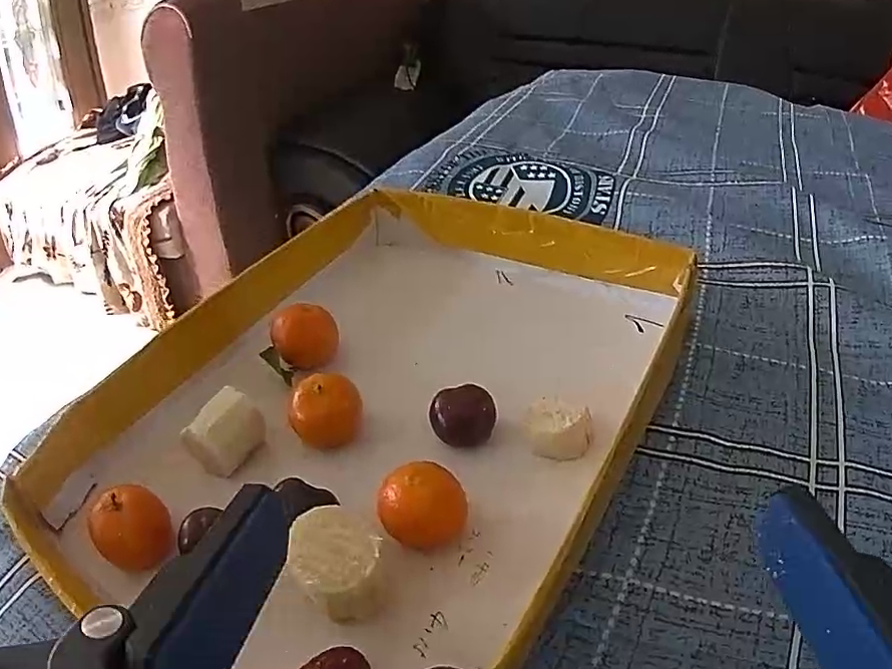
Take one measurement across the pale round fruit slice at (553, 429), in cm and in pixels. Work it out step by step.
Physical size ≈ 2.9 cm
Endpoints: (526, 429), (591, 429)
Size in the image = 591 - 526 = 65 px
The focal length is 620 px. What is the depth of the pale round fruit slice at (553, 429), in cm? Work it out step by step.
Distance from the camera = focal length · physical size / size in the image = 620 · 2.9 / 65 = 27.7 cm
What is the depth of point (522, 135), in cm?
59.1
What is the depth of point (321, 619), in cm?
20.2
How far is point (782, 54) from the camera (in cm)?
134.6
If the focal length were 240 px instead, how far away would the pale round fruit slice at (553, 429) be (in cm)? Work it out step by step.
Distance from the camera = focal length · physical size / size in the image = 240 · 2.9 / 65 = 10.7 cm
